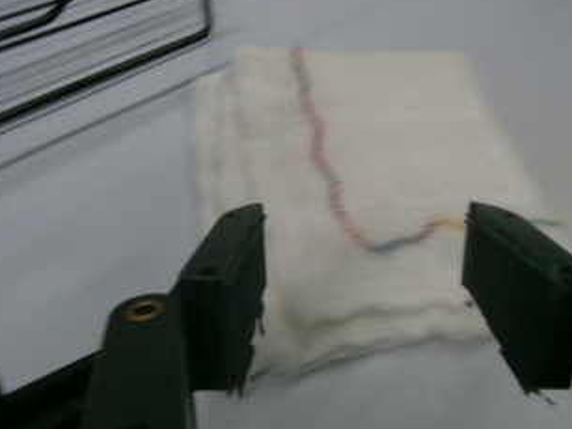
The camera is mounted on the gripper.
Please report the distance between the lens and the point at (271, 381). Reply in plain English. 138 mm.
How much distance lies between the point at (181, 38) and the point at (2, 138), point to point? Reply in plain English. Estimated: 102 mm.
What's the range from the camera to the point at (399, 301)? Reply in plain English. I'd estimate 136 mm.
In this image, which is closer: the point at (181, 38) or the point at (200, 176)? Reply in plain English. The point at (200, 176), it seems.
